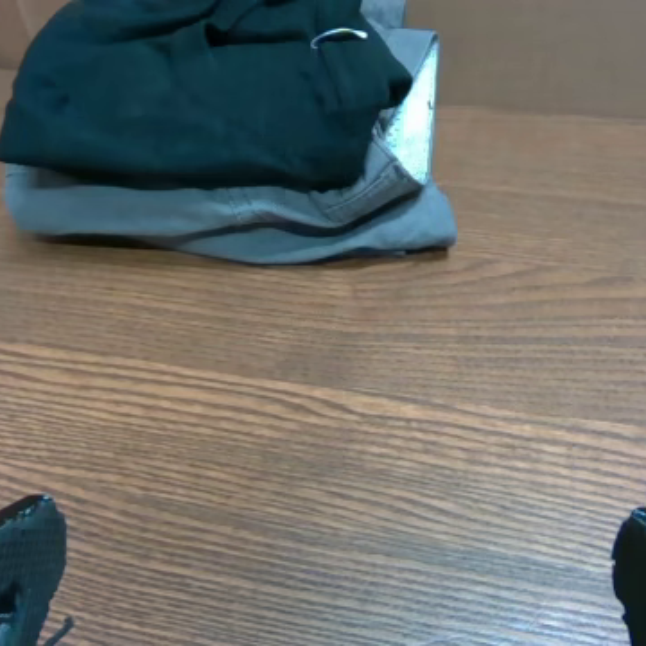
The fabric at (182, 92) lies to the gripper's left.
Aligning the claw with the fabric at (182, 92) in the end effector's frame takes 0.091 meters left and 0.046 meters up.
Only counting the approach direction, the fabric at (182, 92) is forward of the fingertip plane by 0.277 meters.
